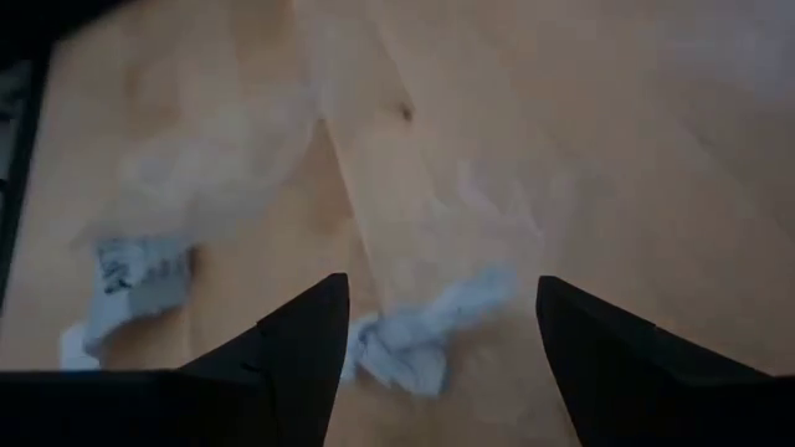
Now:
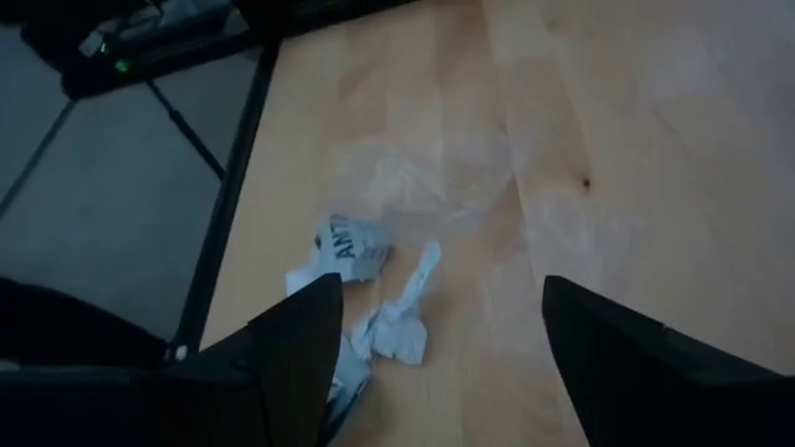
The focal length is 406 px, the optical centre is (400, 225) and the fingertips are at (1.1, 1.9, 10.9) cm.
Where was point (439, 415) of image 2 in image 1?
out of view
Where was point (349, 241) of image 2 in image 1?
[121, 268]
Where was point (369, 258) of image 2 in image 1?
[160, 280]
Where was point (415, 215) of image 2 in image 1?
[215, 205]
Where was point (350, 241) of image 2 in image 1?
[123, 267]
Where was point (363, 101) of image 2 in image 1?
[154, 90]
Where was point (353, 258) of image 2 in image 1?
[129, 289]
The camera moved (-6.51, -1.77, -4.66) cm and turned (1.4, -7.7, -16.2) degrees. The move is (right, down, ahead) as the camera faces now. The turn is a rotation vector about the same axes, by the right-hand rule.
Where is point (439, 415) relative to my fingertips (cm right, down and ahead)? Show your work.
In image 1: out of view, so can't triangulate
Depth ≈ 18.8 cm
Right of the camera = (x − centre x) × depth ÷ focal length = (439 − 400) × 18.8 ÷ 406 = 1.8 cm
Down from the camera = (y − centre y) × depth ÷ focal length = (415 − 225) × 18.8 ÷ 406 = 8.8 cm
From the fingertips = (right, down, depth) − fingertips = (1.8, 8.8, 18.8) − (1.1, 1.9, 10.9) = (0.7, 6.9, 7.9) cm
Would closing now pinch that exact spot? no
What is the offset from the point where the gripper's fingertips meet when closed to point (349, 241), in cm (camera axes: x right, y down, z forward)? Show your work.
In image 1: (121, 268)
Lens distortion: small
Corrected for the turn = (121, 268) rotated by (-1.4, 7.7, 16.2) degrees = (192, 208)
Disparity in x = 192 − 349 = -157 px
Pixels from centre = 192 − 400 = -208 px
Depth = (focal length × move right − pixels from centre × move ahead) ÷ disparity = (406 × (-6.51) − (-208) × (-4.66)) ÷ (-157) = (-2643.06 − 969.28) ÷ (-157) = -3612.34 ÷ (-157) = 23.0 cm
Right of the camera = (x − centre x) × depth ÷ focal length = (349 − 400) × 23.0 ÷ 406 = -2.9 cm
Down from the camera = (y − centre y) × depth ÷ focal length = (241 − 225) × 23.0 ÷ 406 = 0.9 cm
From the fingertips = (right, down, depth) − fingertips = (-2.9, 0.9, 23.0) − (1.1, 1.9, 10.9) = (-4.0, -1.0, 12.1) cm
Would closing now pinch that exact spot? no
